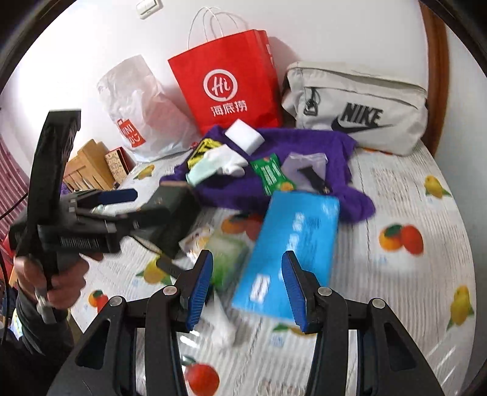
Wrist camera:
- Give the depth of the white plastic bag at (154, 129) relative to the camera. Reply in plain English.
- 16.7 inches or so.
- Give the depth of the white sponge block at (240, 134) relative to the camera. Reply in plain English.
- 15.6 inches or so.
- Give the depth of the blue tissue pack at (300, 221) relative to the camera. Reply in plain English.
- 8.0 inches or so.
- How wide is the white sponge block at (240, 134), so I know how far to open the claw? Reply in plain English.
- It's about 2.0 inches across.
